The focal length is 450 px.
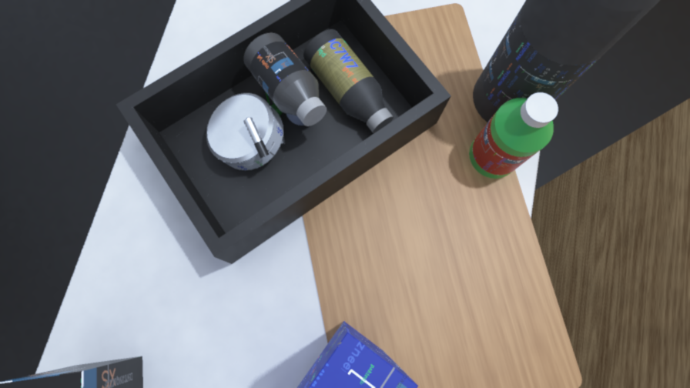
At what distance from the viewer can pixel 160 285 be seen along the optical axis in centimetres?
51.0

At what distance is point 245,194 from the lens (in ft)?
1.744

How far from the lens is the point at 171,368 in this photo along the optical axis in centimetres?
48.9

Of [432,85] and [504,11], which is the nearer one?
[432,85]

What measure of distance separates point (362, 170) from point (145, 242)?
0.871ft

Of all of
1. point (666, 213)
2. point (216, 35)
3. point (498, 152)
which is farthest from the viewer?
point (666, 213)

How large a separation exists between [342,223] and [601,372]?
639 mm

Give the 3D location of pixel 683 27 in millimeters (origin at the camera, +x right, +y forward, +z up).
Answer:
(1176, 1559, 579)

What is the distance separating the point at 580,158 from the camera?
143.7 centimetres

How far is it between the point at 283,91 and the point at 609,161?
2.667 ft

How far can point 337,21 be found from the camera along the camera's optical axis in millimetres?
587

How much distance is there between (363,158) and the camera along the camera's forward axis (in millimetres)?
480

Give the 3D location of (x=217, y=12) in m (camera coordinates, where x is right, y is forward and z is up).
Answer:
(-0.170, 0.597, 0.241)

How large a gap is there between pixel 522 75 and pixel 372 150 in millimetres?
167

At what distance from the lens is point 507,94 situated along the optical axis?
1.607 feet

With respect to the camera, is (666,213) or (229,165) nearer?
(229,165)

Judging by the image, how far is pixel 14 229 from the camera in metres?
1.360
